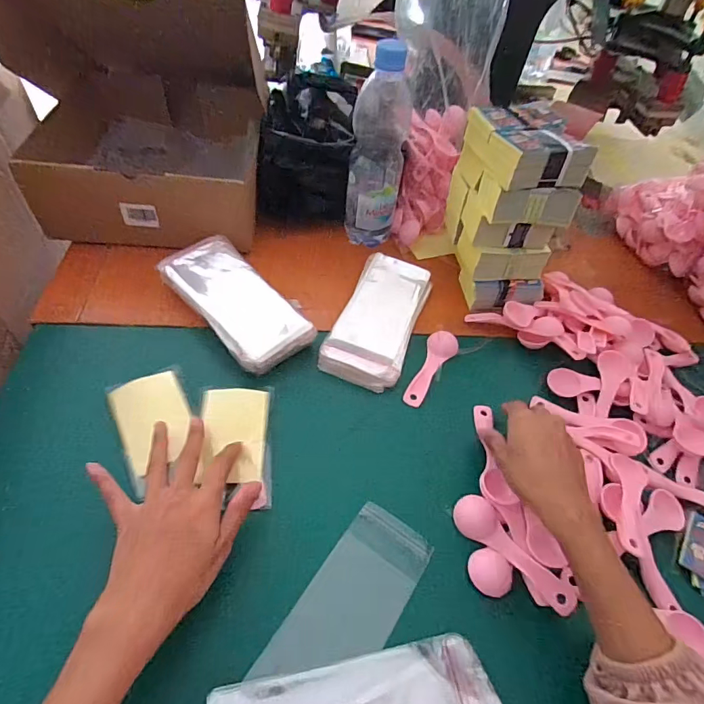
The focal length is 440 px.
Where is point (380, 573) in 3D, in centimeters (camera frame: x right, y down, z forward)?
(2.3, 18.0, 35.6)

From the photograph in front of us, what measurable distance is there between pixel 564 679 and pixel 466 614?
0.076m

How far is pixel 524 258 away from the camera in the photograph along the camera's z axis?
53.2 centimetres

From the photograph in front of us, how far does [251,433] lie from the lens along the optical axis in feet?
1.351

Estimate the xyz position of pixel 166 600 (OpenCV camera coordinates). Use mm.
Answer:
(-118, 158, 279)

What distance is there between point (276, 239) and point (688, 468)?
1.804ft

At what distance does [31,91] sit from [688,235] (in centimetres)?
87.8

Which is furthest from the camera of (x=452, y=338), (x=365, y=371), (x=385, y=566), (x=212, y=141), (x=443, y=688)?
(x=212, y=141)

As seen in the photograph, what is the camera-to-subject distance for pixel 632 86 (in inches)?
33.56

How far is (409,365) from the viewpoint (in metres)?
0.493

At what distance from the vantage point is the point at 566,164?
1.491 feet

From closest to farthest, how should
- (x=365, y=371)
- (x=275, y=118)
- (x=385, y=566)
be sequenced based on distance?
(x=385, y=566)
(x=365, y=371)
(x=275, y=118)

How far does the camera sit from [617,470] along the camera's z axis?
0.415m

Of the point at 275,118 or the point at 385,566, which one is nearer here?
the point at 385,566

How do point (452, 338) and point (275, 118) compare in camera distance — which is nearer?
point (452, 338)

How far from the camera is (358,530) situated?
1.227 ft

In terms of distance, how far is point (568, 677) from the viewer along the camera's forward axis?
317mm

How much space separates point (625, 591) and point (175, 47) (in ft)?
2.636

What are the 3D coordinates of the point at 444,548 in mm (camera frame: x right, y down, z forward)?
(79, 168, 373)

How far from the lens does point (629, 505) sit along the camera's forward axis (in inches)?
15.40

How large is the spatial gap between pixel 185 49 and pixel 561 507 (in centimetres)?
73.5

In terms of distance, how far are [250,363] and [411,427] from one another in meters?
0.178
